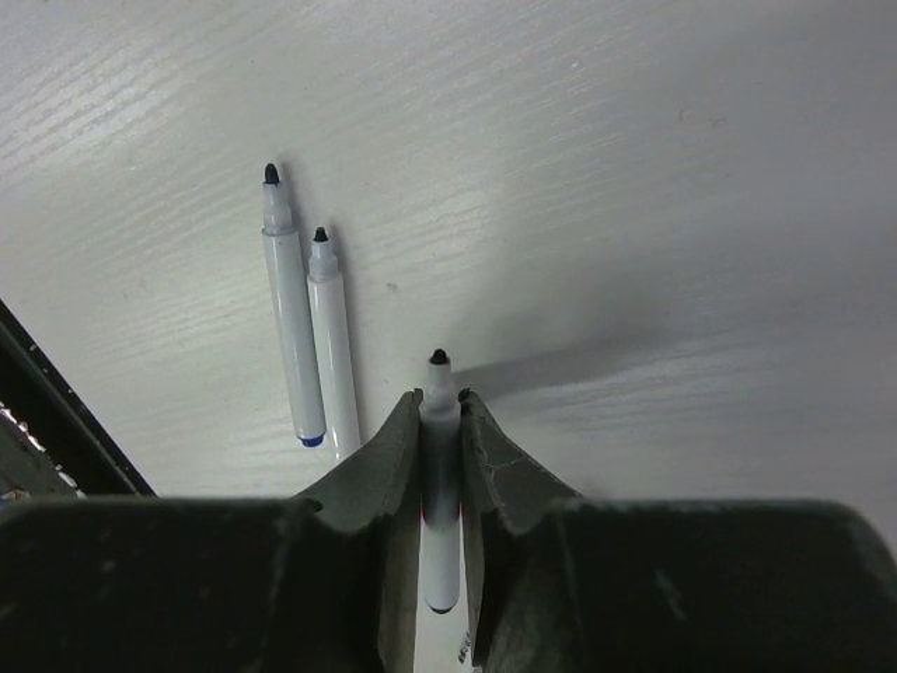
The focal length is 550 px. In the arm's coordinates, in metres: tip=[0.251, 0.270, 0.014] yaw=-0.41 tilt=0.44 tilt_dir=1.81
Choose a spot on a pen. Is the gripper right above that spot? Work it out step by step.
Pen: pixel (440, 407)
Where the gripper would land: (446, 390)
Error right in the image: about 0.006 m
Error up in the image: about 0.012 m (as if seen from straight overhead; perspective puts the point's pixel below the landing spot)
Image right, in the arm's axes = (cos(yaw), sin(yaw)) = (cos(-0.41), sin(-0.41)) = (0.917, -0.399)
Image up, in the arm's axes = (-sin(yaw), cos(yaw)) = (0.399, 0.917)
Move = error right * image right + error up * image up = 0.006 * (0.917, -0.399) + 0.012 * (0.399, 0.917) = (0.010, 0.009) m
Goal = tip + move = (0.251, 0.270) + (0.010, 0.009) = (0.261, 0.279) m
Distance to move = sqrt(0.010^2 + 0.009^2) = 0.013 m
Lined up (within 0.02 m)? 0.013 < 0.02, so yes
